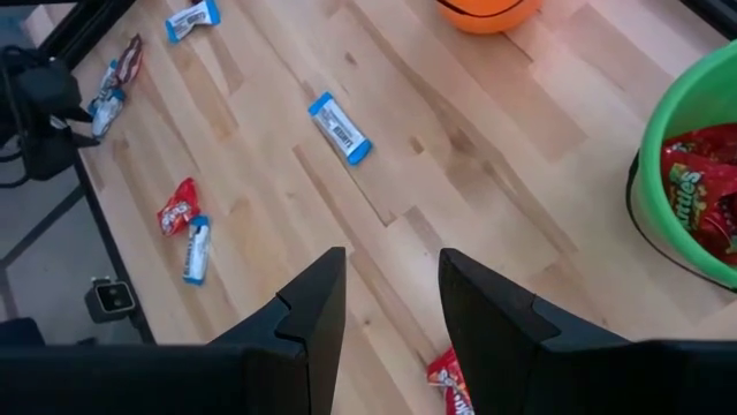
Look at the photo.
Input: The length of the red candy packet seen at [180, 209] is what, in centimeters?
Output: 6.6cm
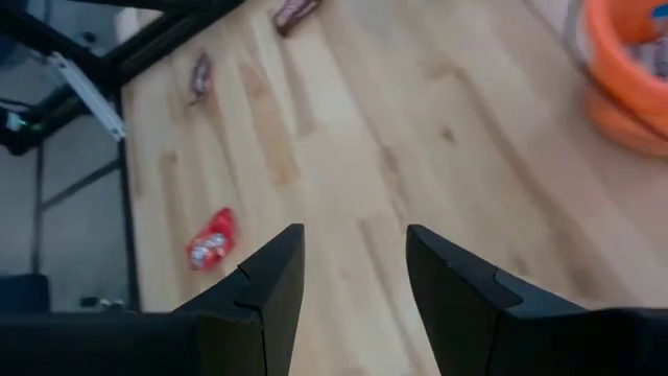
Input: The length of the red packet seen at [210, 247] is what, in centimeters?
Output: 7.7cm
